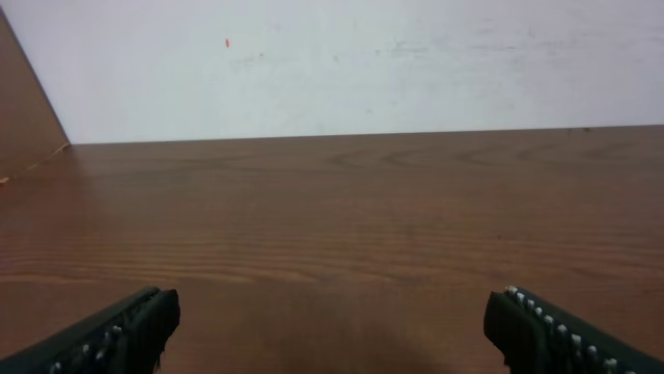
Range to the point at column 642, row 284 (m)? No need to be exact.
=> approximately 0.30 meters
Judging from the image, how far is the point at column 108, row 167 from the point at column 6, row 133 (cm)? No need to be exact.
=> approximately 16 centimeters
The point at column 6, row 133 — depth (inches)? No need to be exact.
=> approximately 21 inches
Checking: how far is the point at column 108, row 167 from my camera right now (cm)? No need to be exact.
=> approximately 55 centimeters
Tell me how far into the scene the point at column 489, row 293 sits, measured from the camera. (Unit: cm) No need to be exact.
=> approximately 30 centimeters
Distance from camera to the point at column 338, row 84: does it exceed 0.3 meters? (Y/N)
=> Y
